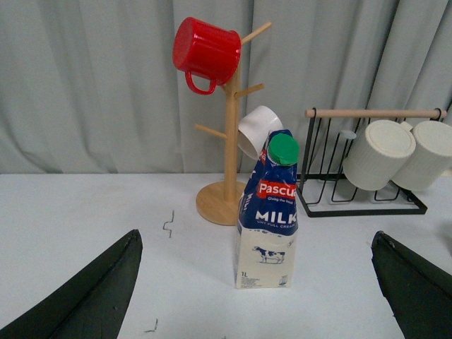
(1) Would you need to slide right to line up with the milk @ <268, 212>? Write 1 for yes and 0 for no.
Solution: 1
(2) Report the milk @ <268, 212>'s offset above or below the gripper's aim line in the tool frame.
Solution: down: 11.3 centimetres
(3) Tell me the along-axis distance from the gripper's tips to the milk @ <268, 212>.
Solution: 15.7 centimetres
